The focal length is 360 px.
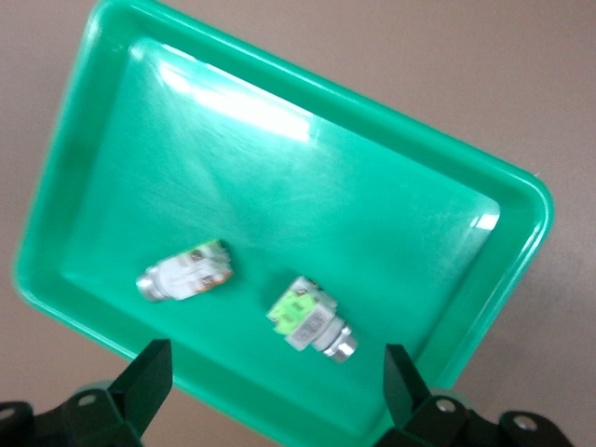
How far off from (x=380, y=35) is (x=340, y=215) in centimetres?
12.6

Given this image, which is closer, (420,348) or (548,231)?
(548,231)

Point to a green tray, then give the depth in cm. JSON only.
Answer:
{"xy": [446, 158], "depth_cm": 23.5}

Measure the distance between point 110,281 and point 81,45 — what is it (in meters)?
0.18

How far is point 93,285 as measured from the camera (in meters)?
0.30

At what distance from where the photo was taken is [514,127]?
240 millimetres

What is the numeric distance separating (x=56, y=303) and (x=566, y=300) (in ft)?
1.27

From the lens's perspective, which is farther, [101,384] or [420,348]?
[101,384]

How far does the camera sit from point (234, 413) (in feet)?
0.90

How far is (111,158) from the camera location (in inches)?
11.20

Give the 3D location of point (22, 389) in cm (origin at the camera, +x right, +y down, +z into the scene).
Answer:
(-25.6, 14.9, 33.0)

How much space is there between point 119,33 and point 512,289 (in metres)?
0.32

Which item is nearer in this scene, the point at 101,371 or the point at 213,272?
the point at 213,272

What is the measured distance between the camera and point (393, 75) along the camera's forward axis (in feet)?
0.81

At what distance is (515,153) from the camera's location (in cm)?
24.2

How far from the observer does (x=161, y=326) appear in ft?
0.99

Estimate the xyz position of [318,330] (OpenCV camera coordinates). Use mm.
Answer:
(12, 71, 249)

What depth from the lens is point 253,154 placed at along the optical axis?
268 millimetres
